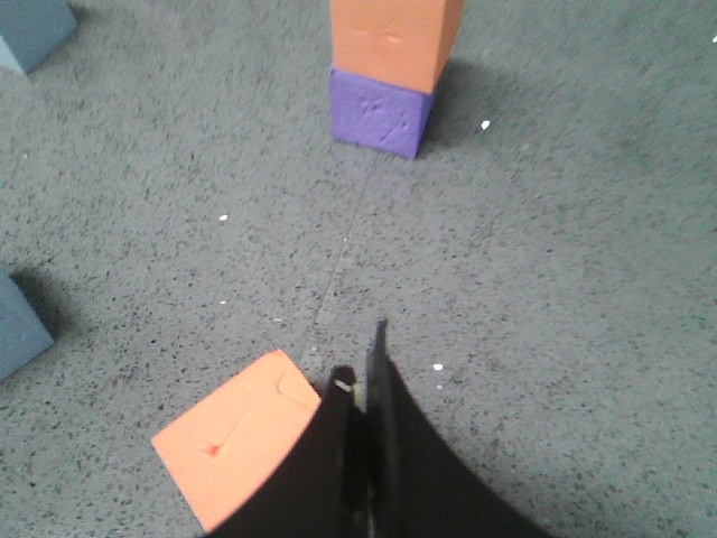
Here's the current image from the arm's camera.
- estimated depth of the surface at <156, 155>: 376 millimetres
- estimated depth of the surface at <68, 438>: 282 millimetres
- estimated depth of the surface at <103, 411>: 288 millimetres
